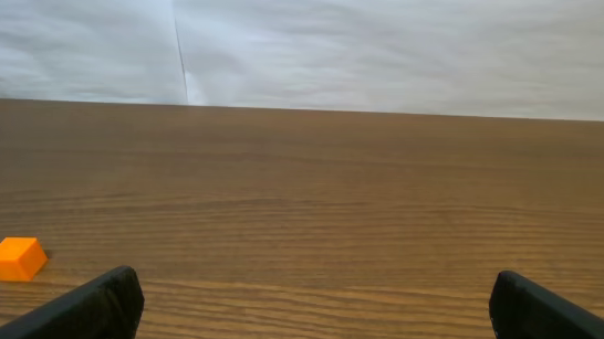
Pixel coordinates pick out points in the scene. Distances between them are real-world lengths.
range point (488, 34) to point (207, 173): 46.3 centimetres
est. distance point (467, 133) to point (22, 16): 71.6 centimetres
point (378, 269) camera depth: 32.2 centimetres
